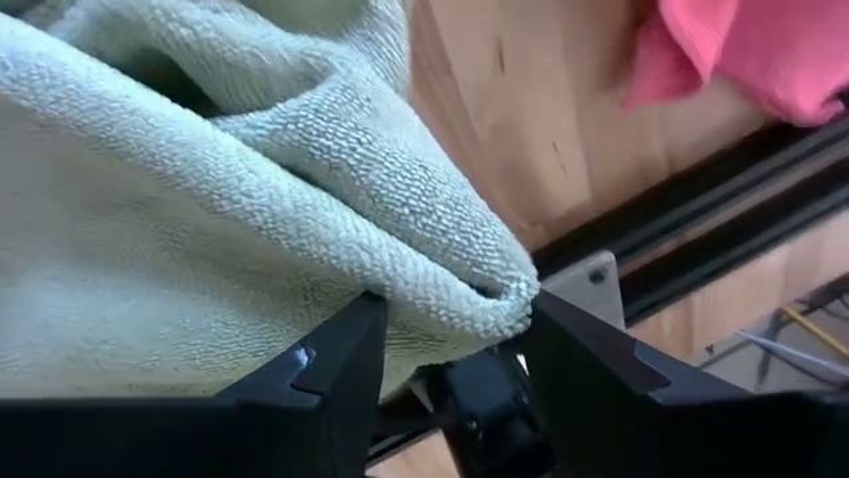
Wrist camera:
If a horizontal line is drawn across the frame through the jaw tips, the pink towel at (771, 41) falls above it.
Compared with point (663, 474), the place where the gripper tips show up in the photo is higher.
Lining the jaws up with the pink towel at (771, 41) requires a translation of 12.3 centimeters to the right and 6.8 centimeters up.
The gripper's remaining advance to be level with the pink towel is 8.3 centimeters.
